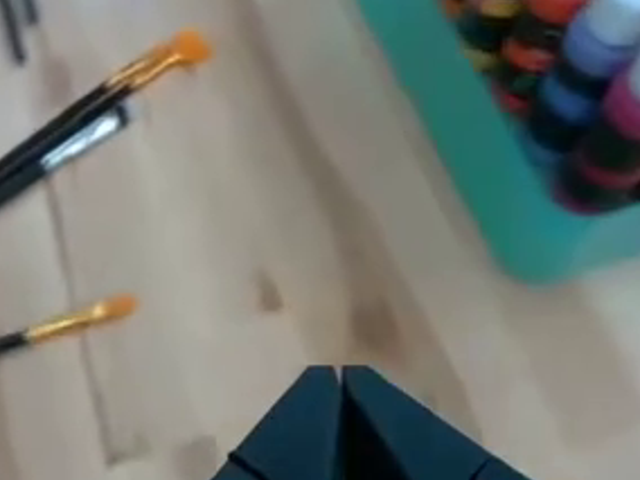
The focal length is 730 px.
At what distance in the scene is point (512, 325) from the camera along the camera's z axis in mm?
321

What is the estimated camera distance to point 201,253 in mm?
325

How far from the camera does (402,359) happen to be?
0.307m

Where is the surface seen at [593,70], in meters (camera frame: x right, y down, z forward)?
(0.112, -0.069, 0.311)

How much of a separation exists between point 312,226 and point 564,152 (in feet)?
0.395

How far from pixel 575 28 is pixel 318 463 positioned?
11.29 inches

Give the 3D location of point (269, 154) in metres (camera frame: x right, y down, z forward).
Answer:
(-0.025, -0.041, 0.357)

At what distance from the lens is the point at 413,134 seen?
37.2 centimetres

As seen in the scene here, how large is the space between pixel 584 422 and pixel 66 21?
1.064ft

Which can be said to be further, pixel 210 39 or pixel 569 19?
pixel 210 39

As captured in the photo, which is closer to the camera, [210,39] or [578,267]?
[578,267]

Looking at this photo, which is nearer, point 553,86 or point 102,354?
point 102,354

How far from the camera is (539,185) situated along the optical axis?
0.282 m

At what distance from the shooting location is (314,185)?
0.350 metres

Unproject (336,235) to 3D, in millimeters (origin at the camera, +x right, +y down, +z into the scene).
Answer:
(7, -2, 337)

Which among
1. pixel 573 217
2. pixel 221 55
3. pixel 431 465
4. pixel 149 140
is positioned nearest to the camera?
pixel 431 465

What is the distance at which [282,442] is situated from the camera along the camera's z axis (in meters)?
0.077

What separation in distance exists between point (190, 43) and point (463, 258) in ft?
0.595

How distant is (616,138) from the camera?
0.990ft

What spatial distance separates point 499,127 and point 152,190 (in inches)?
6.19

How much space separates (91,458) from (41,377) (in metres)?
0.041

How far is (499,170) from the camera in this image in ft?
1.018

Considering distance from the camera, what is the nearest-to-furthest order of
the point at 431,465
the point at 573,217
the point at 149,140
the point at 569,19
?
the point at 431,465, the point at 573,217, the point at 569,19, the point at 149,140
